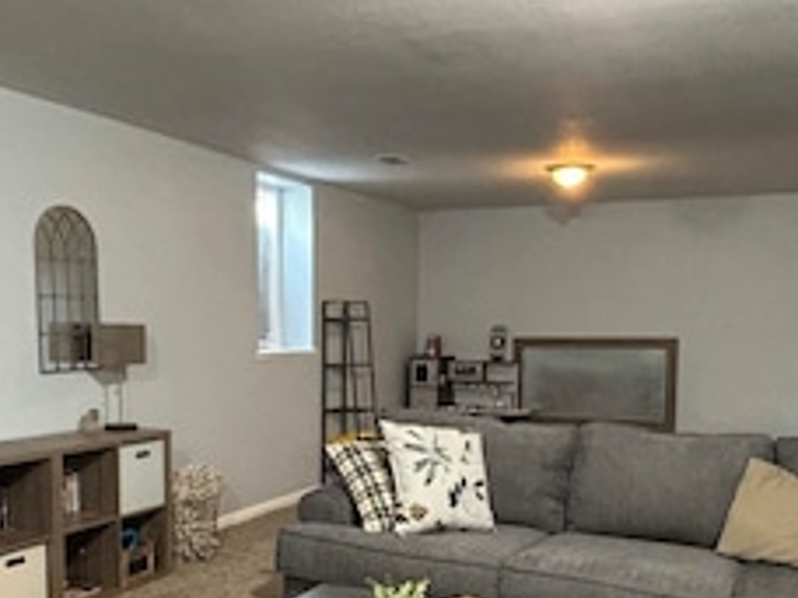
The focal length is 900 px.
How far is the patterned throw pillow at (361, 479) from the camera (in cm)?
358.8
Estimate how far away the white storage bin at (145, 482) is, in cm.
427.0
